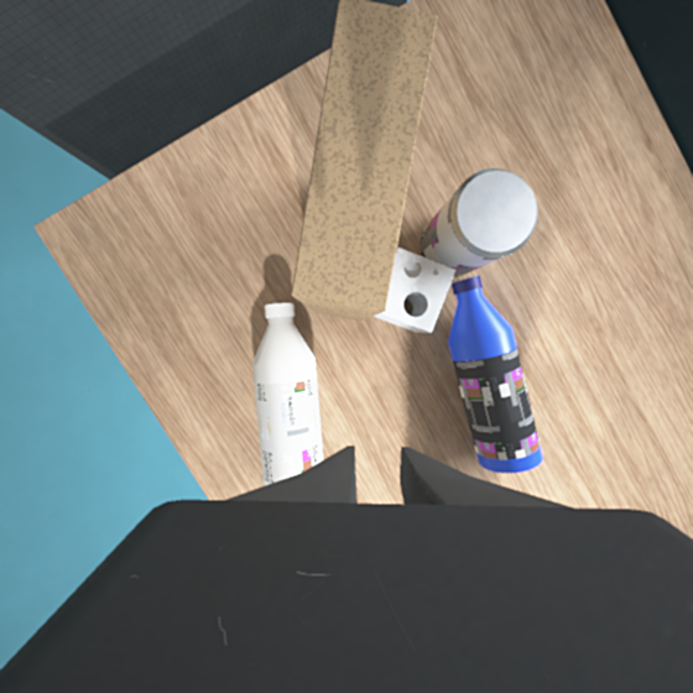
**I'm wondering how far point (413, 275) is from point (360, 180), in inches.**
6.3

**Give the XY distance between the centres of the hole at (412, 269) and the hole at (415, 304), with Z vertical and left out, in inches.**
1.4

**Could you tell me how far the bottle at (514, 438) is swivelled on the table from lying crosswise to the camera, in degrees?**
75

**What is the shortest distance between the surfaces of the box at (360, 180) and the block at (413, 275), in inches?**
0.3

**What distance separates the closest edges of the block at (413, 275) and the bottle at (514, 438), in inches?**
0.4

